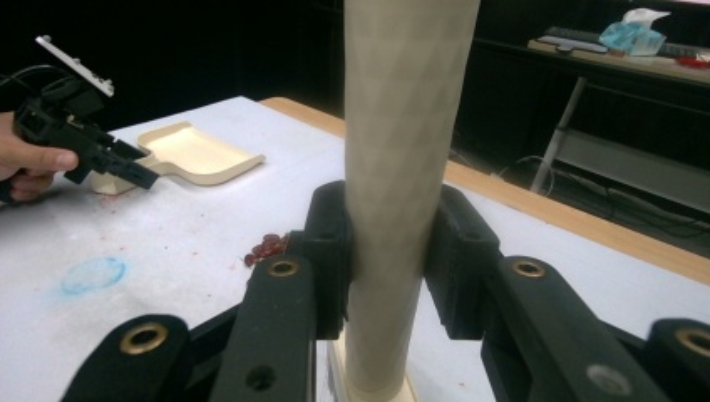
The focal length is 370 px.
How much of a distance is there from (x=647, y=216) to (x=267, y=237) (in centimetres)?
197.1

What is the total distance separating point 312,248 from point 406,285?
0.032m

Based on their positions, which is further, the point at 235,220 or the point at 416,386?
the point at 235,220

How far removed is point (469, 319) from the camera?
8.1 cm

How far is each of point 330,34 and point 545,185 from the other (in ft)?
3.773

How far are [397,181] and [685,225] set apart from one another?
2135 millimetres

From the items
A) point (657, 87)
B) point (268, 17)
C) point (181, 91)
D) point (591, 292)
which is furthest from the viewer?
point (268, 17)

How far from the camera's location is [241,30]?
140.8 centimetres

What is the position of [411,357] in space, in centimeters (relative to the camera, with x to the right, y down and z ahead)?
(4.5, 12.4, 28.8)

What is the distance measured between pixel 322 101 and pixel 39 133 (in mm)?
1448

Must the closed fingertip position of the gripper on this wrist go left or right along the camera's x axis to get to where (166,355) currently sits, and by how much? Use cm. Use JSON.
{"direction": "left", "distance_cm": 3.7}

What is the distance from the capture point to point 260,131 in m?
0.601

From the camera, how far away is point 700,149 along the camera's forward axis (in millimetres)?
1311

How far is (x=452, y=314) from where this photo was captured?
8.1 centimetres

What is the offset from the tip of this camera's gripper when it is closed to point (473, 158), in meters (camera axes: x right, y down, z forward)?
(0.643, -0.239, 1.887)

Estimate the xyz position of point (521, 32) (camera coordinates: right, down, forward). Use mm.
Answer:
(777, -781, 1680)

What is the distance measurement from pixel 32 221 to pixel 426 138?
469 millimetres

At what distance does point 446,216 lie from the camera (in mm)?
84

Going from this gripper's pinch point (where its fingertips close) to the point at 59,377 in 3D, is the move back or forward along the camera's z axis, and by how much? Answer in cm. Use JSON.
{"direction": "forward", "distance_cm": 14.0}

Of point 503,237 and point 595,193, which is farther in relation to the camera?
point 595,193

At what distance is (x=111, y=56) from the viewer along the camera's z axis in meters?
1.048

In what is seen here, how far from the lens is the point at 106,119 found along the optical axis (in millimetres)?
1090

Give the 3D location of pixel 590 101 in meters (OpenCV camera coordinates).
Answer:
(0.937, -0.394, 1.435)

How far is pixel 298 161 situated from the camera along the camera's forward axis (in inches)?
20.80

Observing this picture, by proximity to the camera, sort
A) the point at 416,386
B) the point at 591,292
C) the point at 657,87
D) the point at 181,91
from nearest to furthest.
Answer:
the point at 416,386, the point at 591,292, the point at 657,87, the point at 181,91

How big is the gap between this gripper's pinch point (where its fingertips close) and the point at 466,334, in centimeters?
4.2

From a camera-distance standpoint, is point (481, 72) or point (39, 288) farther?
point (481, 72)
